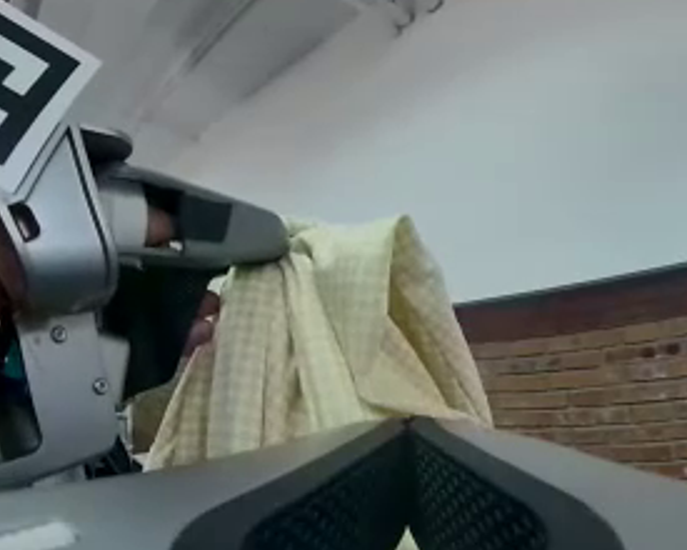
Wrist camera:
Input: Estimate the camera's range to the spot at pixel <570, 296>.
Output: ~105.8 centimeters
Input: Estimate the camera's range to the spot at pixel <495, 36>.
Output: ~122.0 centimeters
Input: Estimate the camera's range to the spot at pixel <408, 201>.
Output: ~142.7 centimeters
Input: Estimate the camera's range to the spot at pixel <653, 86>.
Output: ~80.0 centimeters
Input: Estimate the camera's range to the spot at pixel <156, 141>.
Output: ~316.7 centimeters
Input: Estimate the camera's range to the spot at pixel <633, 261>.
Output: ~83.6 centimeters
